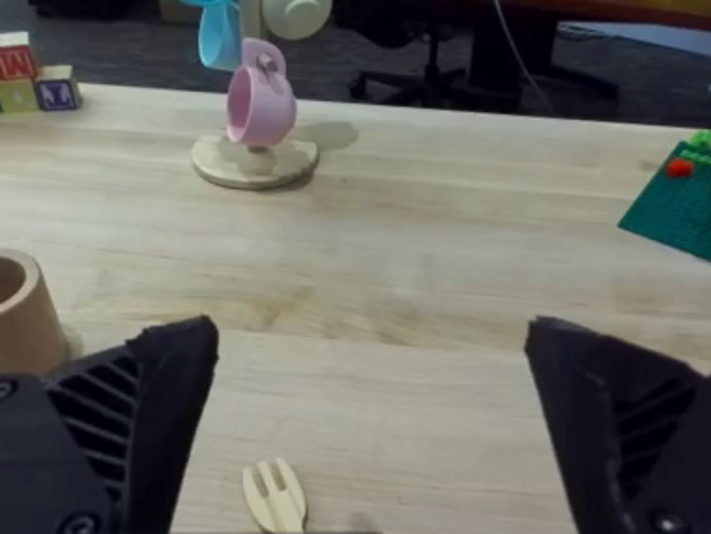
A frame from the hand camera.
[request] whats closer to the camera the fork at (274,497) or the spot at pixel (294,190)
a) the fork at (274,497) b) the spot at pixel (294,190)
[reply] a
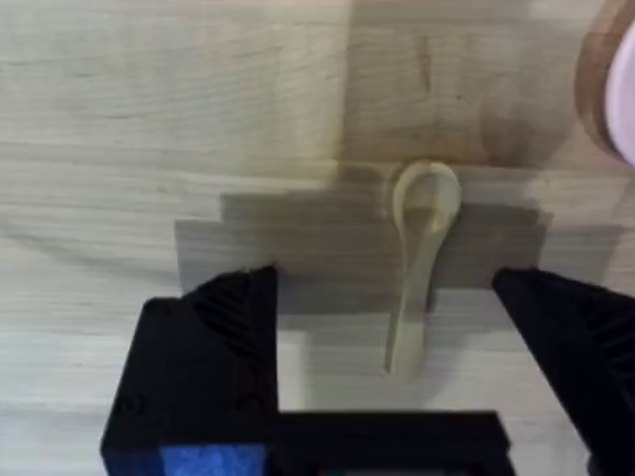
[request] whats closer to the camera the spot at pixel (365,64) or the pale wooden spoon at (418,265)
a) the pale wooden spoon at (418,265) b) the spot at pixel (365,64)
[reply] b
